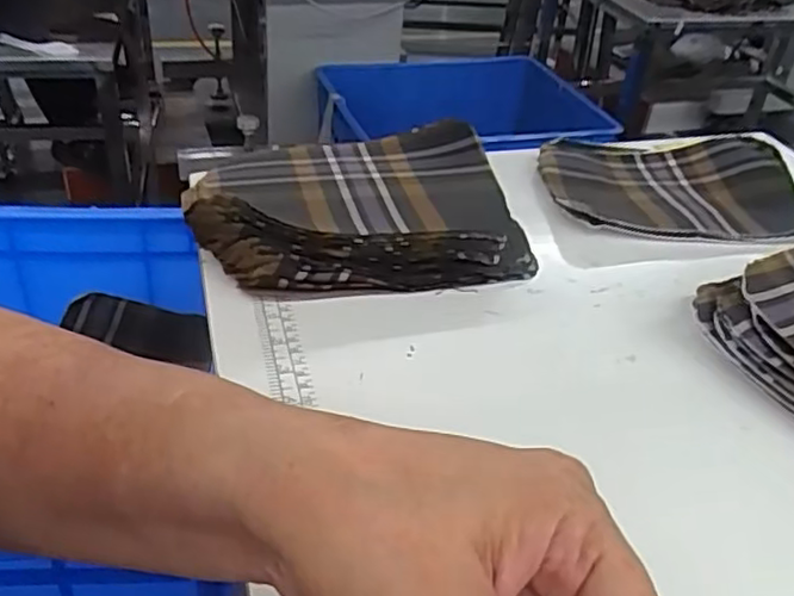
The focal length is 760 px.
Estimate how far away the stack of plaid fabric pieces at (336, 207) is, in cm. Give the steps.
Opposite edges: (194, 239), (505, 196)
Real span ≈ 21.1 cm
Apparent span = sqrt((505 - 194)^2 + (239 - 196)^2) = 314 px
Distance from the camera = focal length * real span / apparent span = 760 * 21.1 / 314 = 51.1 cm
